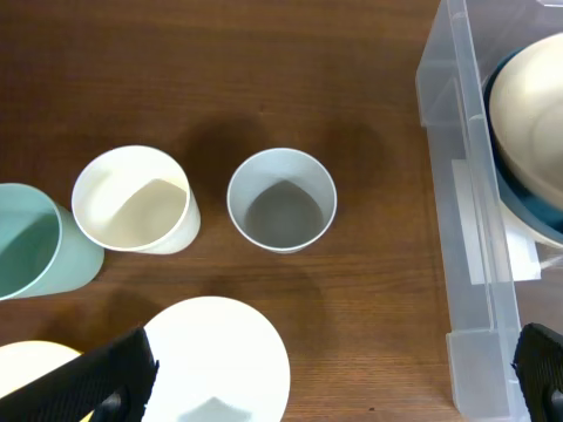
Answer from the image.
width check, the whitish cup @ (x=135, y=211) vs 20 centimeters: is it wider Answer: no
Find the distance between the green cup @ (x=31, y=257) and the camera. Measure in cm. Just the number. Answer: 31.0
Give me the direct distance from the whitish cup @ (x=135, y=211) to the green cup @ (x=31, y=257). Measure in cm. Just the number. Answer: 8.8
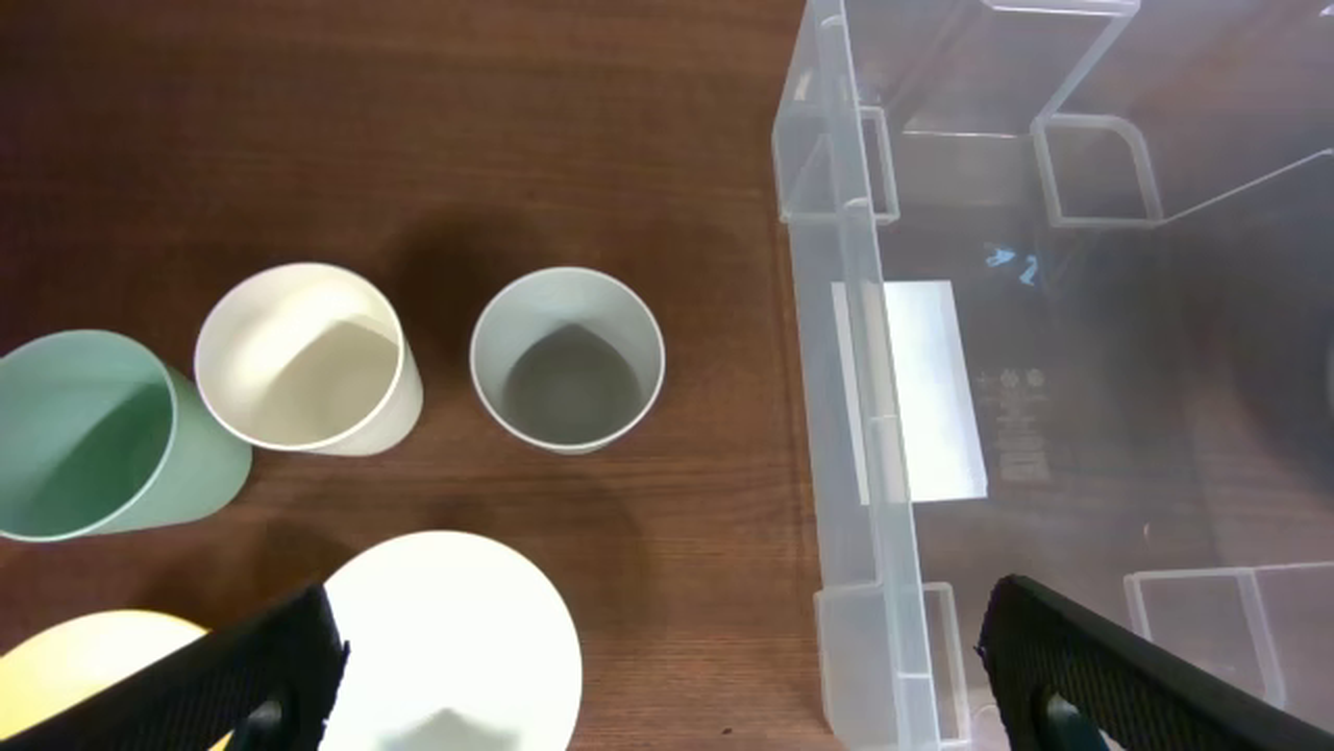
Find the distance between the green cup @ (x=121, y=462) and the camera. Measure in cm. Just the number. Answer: 31.0
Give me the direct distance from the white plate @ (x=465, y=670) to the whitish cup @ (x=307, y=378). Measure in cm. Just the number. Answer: 15.8
